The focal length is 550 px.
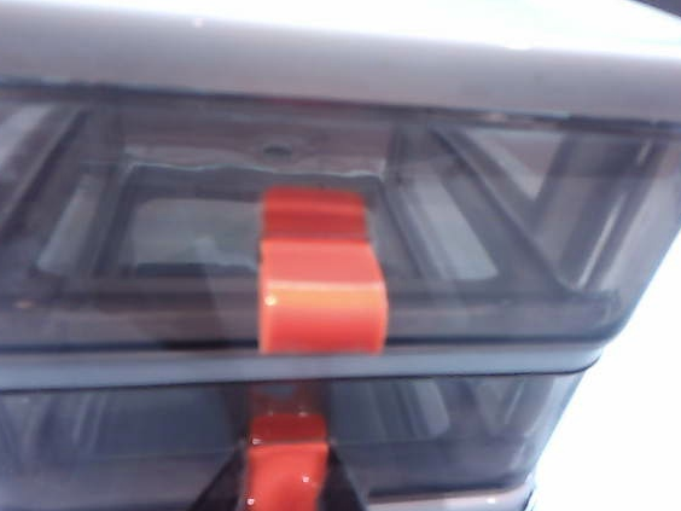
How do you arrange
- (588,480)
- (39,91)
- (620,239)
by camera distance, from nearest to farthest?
(39,91) → (620,239) → (588,480)

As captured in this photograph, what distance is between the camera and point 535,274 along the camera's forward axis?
98 mm

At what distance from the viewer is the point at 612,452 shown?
0.719 feet

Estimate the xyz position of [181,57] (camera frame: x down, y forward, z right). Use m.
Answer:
(-0.024, 0.068, -0.020)

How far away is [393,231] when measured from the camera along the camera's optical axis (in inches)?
3.43

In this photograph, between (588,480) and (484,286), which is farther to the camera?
(588,480)

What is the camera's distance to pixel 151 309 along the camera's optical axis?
0.279 feet

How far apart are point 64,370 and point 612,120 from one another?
0.304 feet

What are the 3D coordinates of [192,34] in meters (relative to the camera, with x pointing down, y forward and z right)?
(-0.027, 0.067, -0.018)

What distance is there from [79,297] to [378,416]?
0.06m

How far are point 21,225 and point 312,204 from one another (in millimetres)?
40

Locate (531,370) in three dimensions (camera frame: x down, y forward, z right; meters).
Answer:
(0.023, 0.109, 0.038)

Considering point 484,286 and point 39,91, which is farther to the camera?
point 484,286

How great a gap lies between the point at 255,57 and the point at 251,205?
0.067 feet

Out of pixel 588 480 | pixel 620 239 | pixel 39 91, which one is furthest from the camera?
pixel 588 480

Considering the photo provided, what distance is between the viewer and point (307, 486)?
9.8cm

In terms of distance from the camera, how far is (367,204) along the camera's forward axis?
8.3cm

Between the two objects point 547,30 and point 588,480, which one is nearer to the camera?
point 547,30

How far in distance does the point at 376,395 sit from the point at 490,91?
0.06 metres

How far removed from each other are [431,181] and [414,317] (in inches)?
1.04

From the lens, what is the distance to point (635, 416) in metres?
0.24

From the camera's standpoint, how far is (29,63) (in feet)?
0.21

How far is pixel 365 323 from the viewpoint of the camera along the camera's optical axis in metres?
0.07
